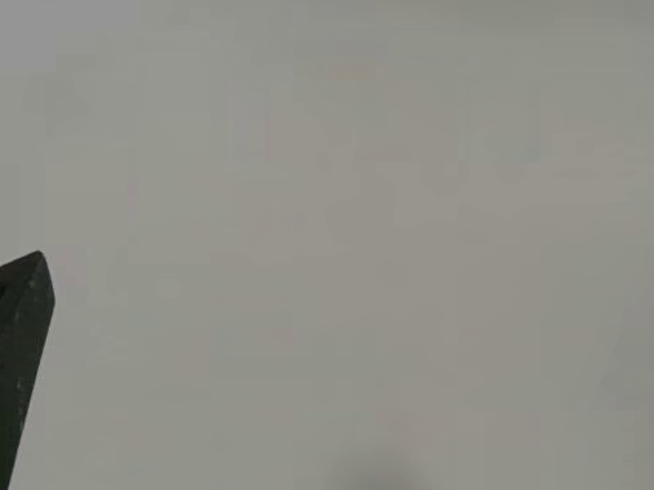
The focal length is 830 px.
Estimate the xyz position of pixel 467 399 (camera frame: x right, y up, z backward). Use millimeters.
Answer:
(37, -41, -218)

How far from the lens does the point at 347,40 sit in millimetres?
363

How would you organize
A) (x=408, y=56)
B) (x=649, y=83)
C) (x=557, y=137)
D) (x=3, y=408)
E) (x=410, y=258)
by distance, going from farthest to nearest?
(x=408, y=56) > (x=649, y=83) > (x=557, y=137) > (x=410, y=258) > (x=3, y=408)

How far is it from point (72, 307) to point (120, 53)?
15.4cm

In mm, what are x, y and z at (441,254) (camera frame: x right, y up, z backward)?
(35, -3, -260)

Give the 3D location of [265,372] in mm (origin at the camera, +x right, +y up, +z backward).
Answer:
(-17, -35, -227)

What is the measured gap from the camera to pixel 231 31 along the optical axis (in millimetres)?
374

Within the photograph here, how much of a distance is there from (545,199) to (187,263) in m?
0.119

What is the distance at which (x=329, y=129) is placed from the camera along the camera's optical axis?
0.314 m

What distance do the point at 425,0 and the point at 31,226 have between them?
0.210 meters

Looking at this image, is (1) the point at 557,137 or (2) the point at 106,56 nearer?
(1) the point at 557,137

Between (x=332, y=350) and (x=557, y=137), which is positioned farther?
(x=557, y=137)

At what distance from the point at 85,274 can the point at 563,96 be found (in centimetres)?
19.0

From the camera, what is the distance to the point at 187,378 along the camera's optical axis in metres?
0.226

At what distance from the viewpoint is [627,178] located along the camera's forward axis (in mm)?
286

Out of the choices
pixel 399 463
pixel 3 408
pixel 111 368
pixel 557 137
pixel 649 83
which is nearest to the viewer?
pixel 3 408

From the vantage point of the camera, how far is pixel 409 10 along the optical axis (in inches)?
15.00

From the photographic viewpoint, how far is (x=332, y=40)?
364 mm

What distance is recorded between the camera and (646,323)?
0.775ft

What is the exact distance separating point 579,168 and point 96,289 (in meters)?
0.167

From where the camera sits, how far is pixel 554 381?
222mm

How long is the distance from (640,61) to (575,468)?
0.201m

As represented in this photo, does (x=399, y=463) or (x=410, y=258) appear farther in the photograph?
(x=410, y=258)
